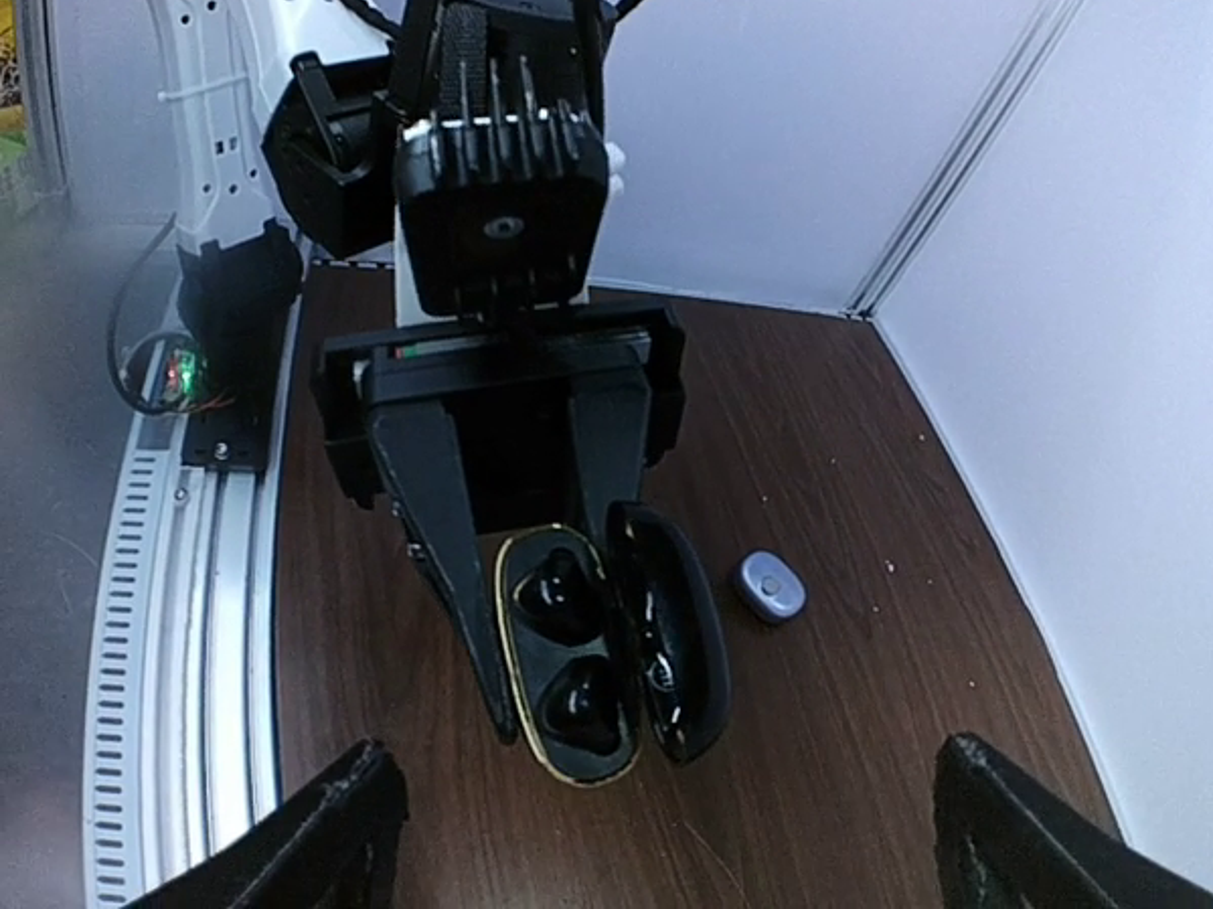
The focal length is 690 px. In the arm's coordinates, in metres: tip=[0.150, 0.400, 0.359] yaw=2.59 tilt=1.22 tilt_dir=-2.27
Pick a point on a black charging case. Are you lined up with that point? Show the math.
Black charging case: pixel (614, 640)
Going straight down, the gripper lands at: (463, 902)
Offset right in the image ≈ -0.003 m
Offset up in the image ≈ 0.034 m
Image right, in the arm's axes = (cos(yaw), sin(yaw)) = (cos(2.59), sin(2.59)) = (-0.852, 0.524)
Image up, in the arm's axes = (-sin(yaw), cos(yaw)) = (-0.524, -0.852)
Move = offset right · image right + offset up · image up = -0.003 · (-0.852, 0.524) + 0.034 · (-0.524, -0.852) = (-0.015, -0.031) m
New position = tip + move = (0.150, 0.400) + (-0.015, -0.031) = (0.135, 0.369) m
Distance to move = √((-0.015)² + (-0.031)²) = 0.034 m
Lined up (within 0.02 m)? 0.034 ≥ 0.02, so no
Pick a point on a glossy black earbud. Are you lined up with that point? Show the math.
Glossy black earbud: pixel (582, 697)
Going straight down, the gripper lands at: (463, 902)
Offset right in the image ≈ -0.009 m (measured in the arm's xy plane; from this camera angle, the point appears right of the landing spot)
Offset up in the image ≈ 0.021 m
Image right, in the arm's axes = (cos(yaw), sin(yaw)) = (cos(2.59), sin(2.59)) = (-0.852, 0.524)
Image up, in the arm's axes = (-sin(yaw), cos(yaw)) = (-0.524, -0.852)
Move = offset right · image right + offset up · image up = -0.009 · (-0.852, 0.524) + 0.021 · (-0.524, -0.852) = (-0.003, -0.023) m
New position = tip + move = (0.150, 0.400) + (-0.003, -0.023) = (0.147, 0.377) m
Distance to move = √((-0.003)² + (-0.023)²) = 0.023 m
Lined up (within 0.02 m)? 0.023 ≥ 0.02, so no
